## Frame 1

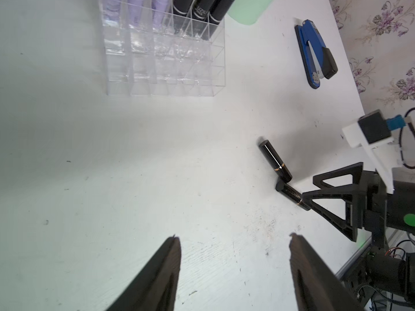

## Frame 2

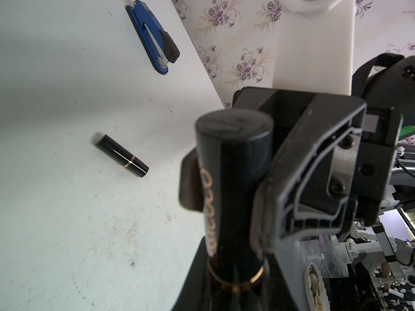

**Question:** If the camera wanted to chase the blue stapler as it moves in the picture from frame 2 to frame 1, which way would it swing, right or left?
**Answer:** right

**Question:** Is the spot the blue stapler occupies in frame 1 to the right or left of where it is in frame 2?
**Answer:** right

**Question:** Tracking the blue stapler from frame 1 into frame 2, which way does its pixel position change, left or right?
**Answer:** left

